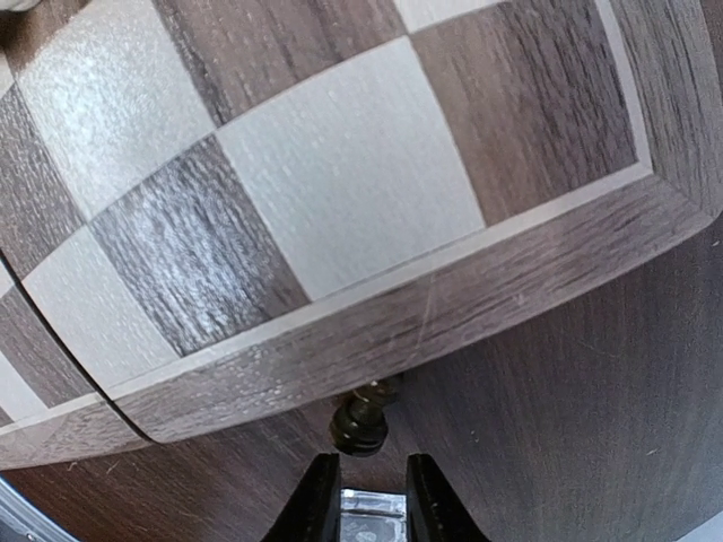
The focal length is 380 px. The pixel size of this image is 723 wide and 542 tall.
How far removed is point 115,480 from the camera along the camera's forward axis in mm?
133

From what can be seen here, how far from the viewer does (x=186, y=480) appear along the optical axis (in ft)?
0.420

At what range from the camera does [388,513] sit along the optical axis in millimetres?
119

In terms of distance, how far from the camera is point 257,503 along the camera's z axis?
5.26 inches

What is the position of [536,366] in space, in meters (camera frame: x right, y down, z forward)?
(0.049, 0.029, 0.102)

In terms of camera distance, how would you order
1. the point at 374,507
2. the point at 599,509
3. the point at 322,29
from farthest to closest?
the point at 599,509
the point at 374,507
the point at 322,29

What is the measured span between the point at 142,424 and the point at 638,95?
120mm

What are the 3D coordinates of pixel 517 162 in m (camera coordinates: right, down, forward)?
(0.022, -0.016, 0.052)

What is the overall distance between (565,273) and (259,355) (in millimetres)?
56

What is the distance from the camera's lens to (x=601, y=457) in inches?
5.05

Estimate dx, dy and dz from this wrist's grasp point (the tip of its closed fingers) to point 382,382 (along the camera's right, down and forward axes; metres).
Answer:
(0.002, -0.025, 0.005)

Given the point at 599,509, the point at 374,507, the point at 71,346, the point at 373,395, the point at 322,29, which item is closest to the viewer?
the point at 322,29

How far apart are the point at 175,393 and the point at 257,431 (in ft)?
0.163

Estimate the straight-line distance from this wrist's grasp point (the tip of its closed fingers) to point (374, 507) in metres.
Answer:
0.042

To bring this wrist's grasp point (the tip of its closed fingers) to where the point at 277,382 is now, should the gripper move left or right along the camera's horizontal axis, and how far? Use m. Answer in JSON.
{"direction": "left", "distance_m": 0.019}

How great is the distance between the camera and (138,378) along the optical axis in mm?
69

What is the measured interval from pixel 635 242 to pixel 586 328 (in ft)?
0.153

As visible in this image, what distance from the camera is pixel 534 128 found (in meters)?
0.050

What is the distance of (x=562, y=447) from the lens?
0.122 metres

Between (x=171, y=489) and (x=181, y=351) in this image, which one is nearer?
(x=181, y=351)

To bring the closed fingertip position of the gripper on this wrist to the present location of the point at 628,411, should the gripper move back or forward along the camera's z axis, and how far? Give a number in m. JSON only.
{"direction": "forward", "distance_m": 0.024}

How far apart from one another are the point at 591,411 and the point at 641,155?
99 millimetres

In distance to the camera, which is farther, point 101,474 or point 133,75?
point 101,474

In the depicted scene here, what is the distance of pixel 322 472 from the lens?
0.081 metres

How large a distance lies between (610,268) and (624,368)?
0.228 ft

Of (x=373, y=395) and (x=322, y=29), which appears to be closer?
(x=322, y=29)

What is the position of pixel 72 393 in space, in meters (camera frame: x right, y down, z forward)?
(-0.073, 0.031, 0.072)
